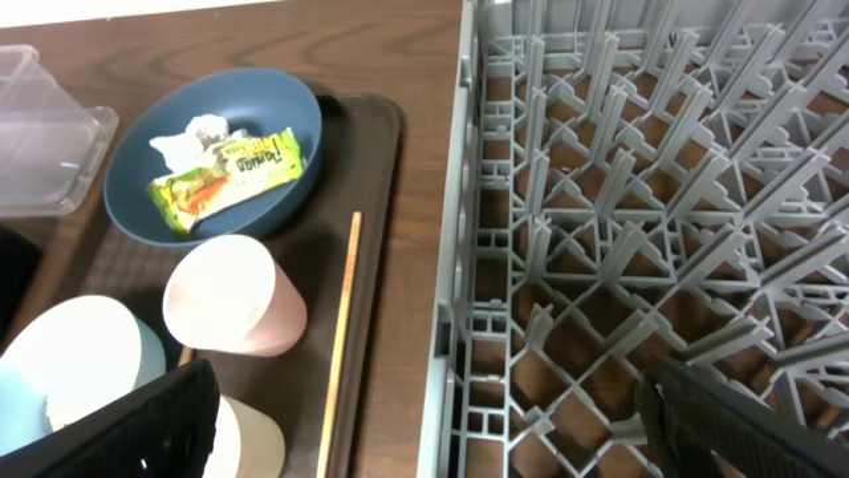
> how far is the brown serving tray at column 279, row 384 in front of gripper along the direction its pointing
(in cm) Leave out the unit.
17.9
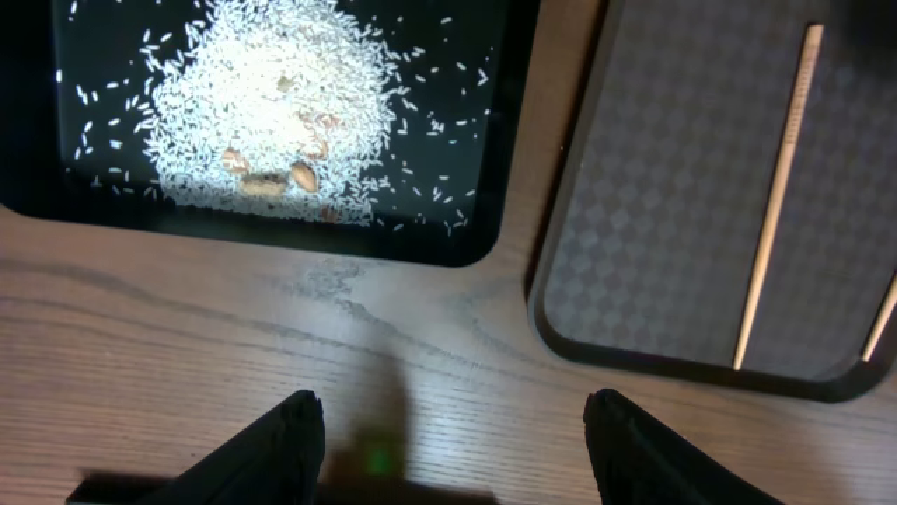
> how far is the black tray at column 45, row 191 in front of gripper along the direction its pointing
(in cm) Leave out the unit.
17.2
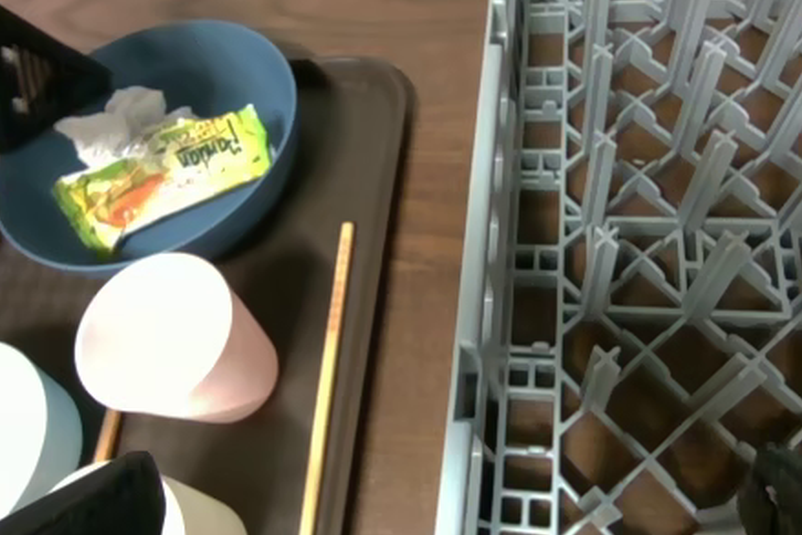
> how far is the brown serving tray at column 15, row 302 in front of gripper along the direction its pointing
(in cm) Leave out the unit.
28.0
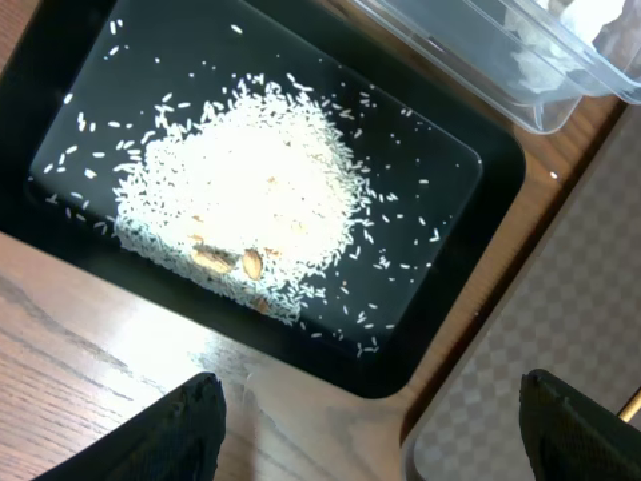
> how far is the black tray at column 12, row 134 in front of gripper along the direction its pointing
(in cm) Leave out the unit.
16.1
